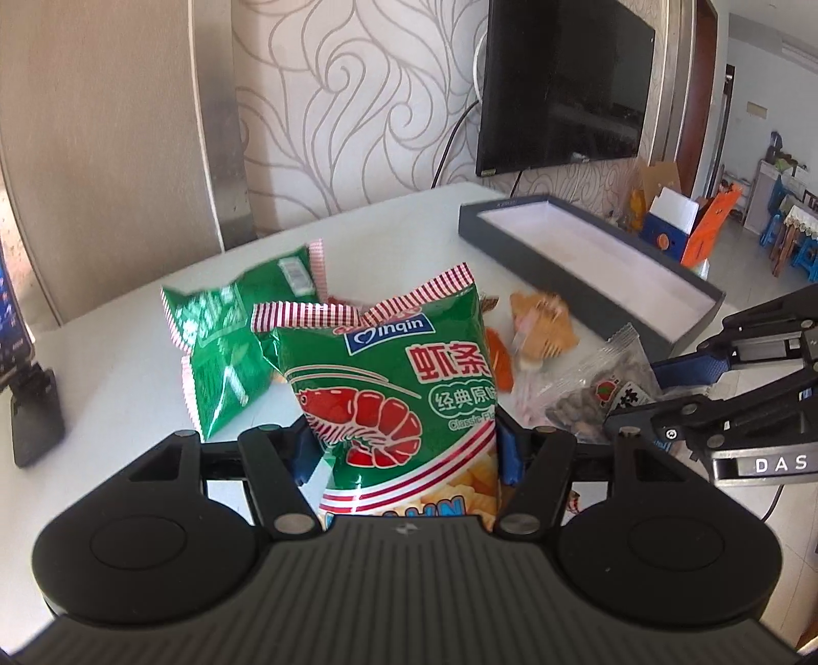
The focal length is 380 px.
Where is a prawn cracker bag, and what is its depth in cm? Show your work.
Position in the image: (393, 386)
Edges: (312, 429), (495, 392)
Apparent size = √((495 − 312)² + (429 − 392)²) = 187 px
True size ≈ 6.1 cm
Depth = focal length × true size / apparent size = 380 × 6.1 / 187 = 12.4 cm
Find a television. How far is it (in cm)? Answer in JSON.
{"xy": [566, 84], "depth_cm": 73.2}
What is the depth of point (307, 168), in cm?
58.5
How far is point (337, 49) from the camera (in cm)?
49.4
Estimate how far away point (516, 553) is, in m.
0.05
